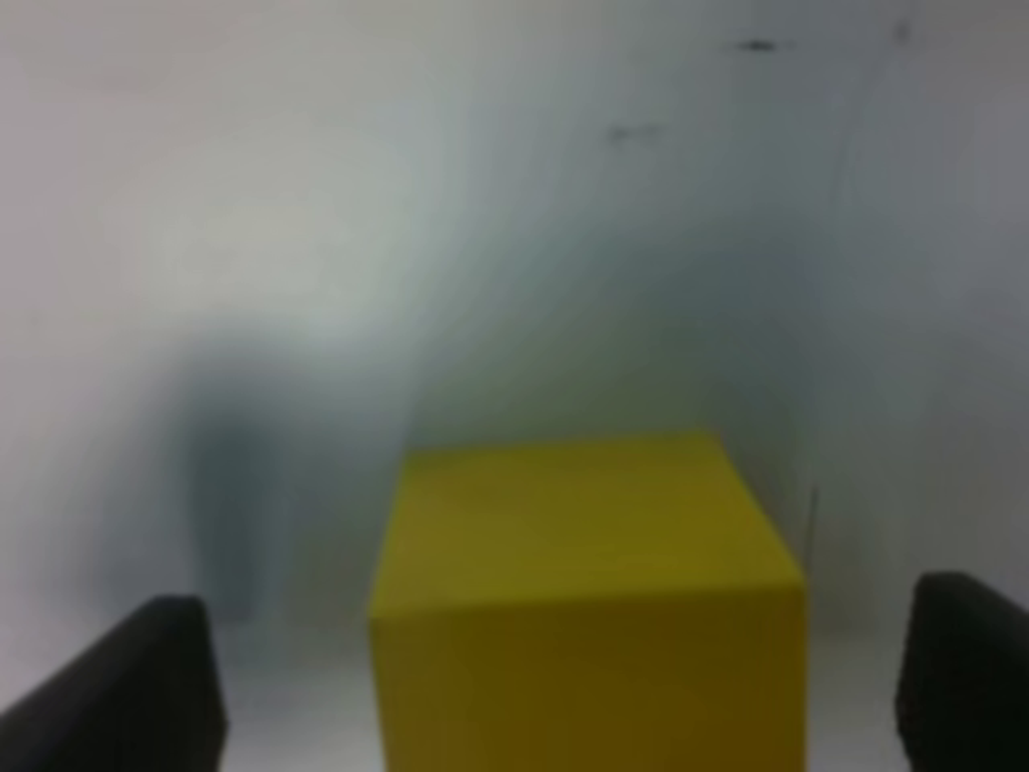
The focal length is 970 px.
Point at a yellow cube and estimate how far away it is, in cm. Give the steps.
Pixel: (589, 594)
Endpoints: (370, 602), (807, 602)
Apparent size = 807 - 370 = 437 px
Actual size ≈ 3.8 cm
Distance from the camera = focal length · actual size / apparent size = 970 · 3.8 / 437 = 8.4 cm
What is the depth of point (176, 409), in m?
0.11
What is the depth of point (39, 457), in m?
0.11
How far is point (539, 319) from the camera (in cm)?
11.0
